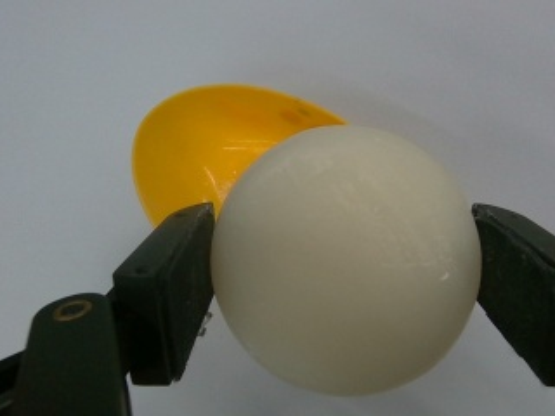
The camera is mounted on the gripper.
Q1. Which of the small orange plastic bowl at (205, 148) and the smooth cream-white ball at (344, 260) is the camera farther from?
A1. small orange plastic bowl

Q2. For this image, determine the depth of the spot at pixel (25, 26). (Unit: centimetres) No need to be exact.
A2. 26

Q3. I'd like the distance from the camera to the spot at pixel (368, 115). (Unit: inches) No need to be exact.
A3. 7

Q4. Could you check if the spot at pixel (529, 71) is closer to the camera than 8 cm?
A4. No.

